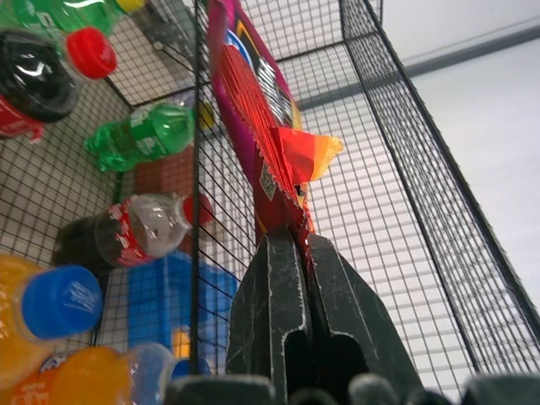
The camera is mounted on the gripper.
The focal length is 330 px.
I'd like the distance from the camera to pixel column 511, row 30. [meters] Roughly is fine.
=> I'd say 0.77 m.
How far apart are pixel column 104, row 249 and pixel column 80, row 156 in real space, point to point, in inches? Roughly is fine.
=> Somewhere around 6 in.
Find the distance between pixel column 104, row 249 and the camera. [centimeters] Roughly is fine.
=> The camera is 31 cm from pixel column 104, row 249.
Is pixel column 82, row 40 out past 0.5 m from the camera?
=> No.
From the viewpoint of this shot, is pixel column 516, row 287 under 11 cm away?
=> No.
